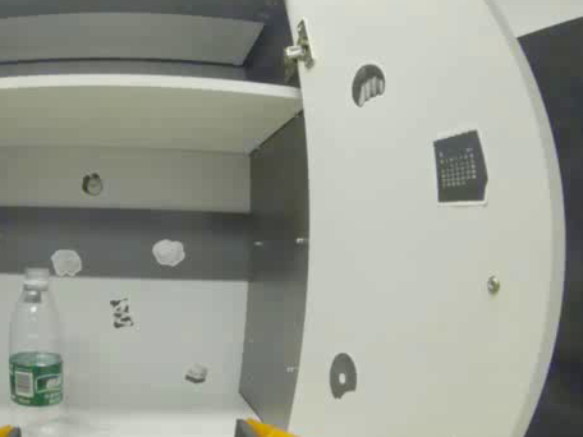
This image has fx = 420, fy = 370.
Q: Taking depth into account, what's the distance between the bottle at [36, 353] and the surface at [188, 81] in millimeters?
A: 385
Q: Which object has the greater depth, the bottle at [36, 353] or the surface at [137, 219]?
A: surface at [137, 219]
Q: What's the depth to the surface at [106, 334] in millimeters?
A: 558
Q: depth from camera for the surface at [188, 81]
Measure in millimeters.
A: 411
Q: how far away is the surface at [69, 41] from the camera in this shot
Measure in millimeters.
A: 519
